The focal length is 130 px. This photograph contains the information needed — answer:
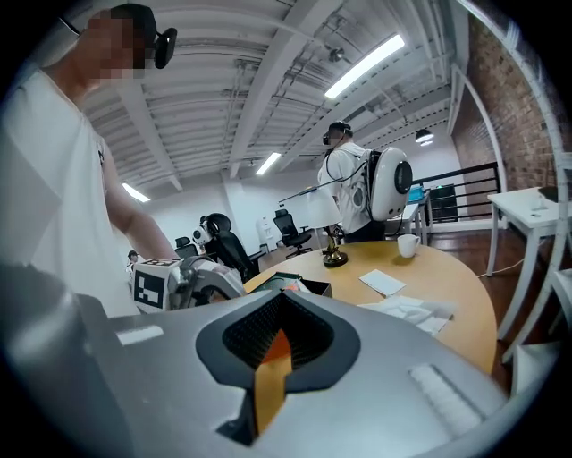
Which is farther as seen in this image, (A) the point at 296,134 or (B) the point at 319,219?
(A) the point at 296,134

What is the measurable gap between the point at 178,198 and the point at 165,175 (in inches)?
35.61

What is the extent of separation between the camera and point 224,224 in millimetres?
897

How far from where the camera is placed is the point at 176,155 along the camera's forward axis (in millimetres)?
2189

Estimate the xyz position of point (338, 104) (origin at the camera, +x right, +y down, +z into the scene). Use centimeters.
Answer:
(108.0, -253.1, 214.5)

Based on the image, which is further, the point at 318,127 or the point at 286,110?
the point at 318,127

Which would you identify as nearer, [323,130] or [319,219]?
[319,219]

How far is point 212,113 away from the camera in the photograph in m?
1.628

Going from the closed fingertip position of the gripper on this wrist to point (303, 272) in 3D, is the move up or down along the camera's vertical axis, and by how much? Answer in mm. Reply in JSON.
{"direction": "down", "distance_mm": 191}

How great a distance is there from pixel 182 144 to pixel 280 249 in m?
3.410

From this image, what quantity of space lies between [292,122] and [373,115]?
1913mm

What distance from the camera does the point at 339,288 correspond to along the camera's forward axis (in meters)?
0.465

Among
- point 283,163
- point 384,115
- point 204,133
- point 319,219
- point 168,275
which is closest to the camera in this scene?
point 168,275

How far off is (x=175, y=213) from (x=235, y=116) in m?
2.833

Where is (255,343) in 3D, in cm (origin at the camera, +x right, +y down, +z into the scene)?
(-2.1, 7.7, 7.2)

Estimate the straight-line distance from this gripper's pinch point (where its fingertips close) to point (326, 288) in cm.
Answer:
36.4

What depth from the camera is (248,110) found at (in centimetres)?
168.9

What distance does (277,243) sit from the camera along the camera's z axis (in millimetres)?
3935

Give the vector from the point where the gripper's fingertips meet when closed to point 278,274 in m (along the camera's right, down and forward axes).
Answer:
(-0.027, 0.155, 0.458)

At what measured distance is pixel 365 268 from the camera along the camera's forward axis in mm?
521

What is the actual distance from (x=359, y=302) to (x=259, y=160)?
4207 millimetres

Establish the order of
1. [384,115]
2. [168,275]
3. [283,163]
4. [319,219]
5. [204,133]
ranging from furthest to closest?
[283,163] > [384,115] > [204,133] > [319,219] > [168,275]

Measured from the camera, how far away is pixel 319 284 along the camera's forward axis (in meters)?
0.445

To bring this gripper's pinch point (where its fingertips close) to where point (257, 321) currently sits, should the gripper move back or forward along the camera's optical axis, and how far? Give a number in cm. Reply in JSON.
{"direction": "back", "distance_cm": 3.0}

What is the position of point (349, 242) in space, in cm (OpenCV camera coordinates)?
(45.6, 12.1, 91.3)

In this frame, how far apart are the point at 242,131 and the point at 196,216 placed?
2.497m

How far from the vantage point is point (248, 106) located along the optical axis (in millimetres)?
1655
